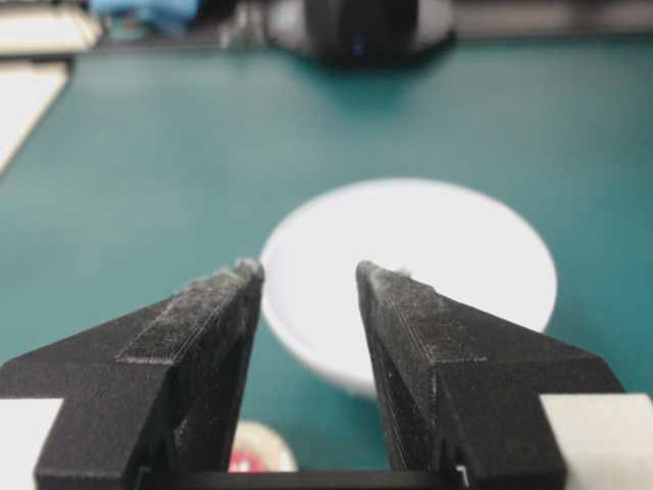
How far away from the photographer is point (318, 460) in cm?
34.6

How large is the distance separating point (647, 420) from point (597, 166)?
1.633ft

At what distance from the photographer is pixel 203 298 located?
12.3cm

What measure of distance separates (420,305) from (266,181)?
437 millimetres

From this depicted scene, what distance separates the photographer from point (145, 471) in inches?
3.11

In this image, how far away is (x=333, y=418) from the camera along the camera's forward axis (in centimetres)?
36.5

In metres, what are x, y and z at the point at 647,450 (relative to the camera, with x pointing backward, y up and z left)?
(-0.073, -0.022, -0.036)

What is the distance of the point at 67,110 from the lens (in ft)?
2.157

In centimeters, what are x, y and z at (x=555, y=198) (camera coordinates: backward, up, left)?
(-50.0, 4.2, -17.6)

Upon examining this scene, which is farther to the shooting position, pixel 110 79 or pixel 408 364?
pixel 110 79

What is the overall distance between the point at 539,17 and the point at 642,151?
27.8 cm

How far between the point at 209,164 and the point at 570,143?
1.004 feet

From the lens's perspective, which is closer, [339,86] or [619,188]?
[619,188]

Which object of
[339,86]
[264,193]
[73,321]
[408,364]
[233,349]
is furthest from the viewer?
[339,86]

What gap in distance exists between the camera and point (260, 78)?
0.690 meters

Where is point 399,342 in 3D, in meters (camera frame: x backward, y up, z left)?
(-0.110, -0.015, -0.013)

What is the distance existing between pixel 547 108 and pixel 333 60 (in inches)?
8.72

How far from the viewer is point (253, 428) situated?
32.8 centimetres

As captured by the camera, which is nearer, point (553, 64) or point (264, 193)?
point (264, 193)

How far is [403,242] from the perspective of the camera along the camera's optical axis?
0.417 m

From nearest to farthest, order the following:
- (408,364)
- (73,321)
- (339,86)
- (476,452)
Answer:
(476,452) → (408,364) → (73,321) → (339,86)

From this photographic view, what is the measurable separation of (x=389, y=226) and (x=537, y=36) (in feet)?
1.386

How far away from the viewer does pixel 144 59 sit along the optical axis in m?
0.742
